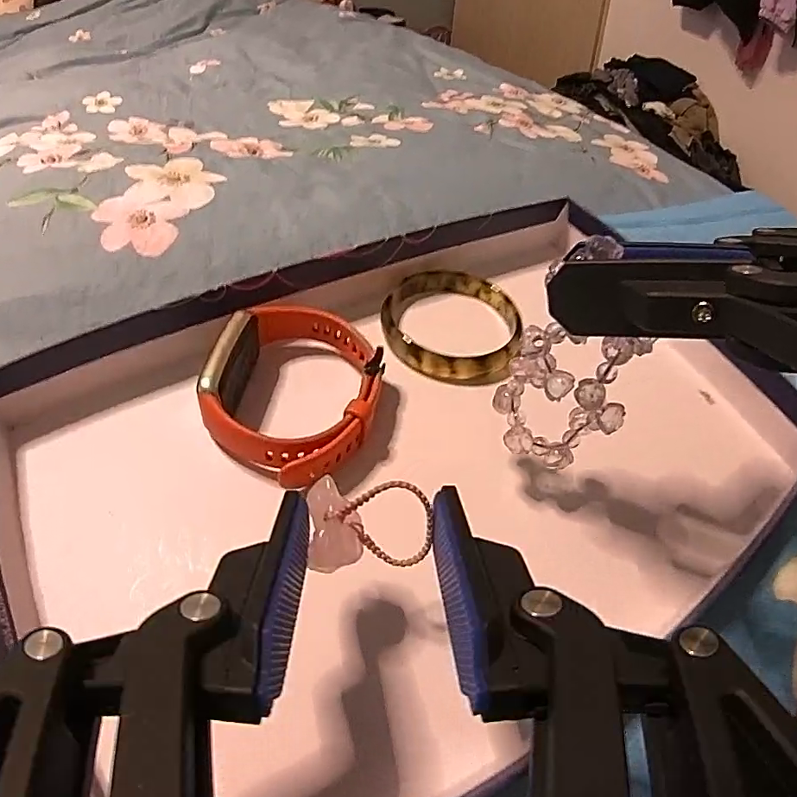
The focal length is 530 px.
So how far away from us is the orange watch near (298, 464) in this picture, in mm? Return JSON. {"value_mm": 163}
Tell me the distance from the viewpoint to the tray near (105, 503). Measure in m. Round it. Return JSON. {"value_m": 0.16}
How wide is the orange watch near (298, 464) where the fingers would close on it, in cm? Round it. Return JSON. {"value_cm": 6}
